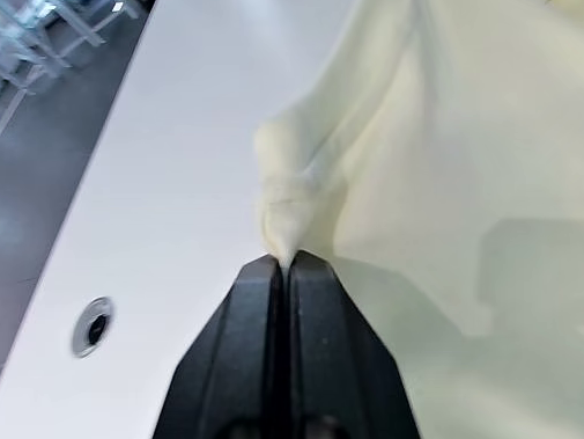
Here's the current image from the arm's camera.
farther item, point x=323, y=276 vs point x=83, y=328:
point x=83, y=328
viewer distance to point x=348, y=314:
6.4 cm
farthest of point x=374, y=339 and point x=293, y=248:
point x=293, y=248
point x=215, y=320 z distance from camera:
6.7 cm
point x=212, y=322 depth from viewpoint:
6.7 cm
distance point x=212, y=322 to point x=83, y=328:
39.9 cm
